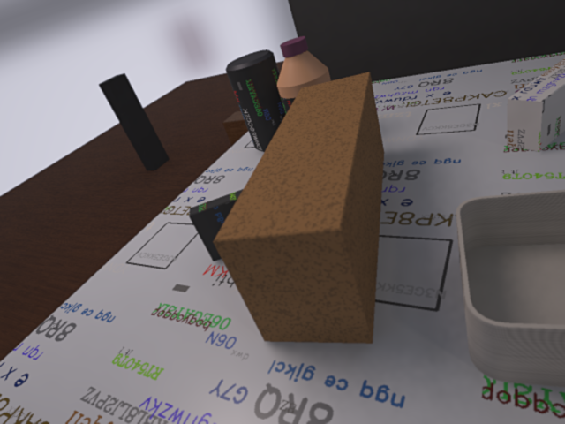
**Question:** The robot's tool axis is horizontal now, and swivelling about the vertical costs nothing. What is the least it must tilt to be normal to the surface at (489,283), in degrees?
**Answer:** ~90 degrees.

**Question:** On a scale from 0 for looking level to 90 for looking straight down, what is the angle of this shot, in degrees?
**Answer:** ~32 degrees.

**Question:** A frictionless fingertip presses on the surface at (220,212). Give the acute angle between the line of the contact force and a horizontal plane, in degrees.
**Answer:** ~0 degrees.

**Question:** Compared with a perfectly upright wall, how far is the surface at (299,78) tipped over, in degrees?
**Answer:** ~35 degrees.

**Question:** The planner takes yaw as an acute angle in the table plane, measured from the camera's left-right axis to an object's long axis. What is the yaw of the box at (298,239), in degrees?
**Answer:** ~76 degrees.

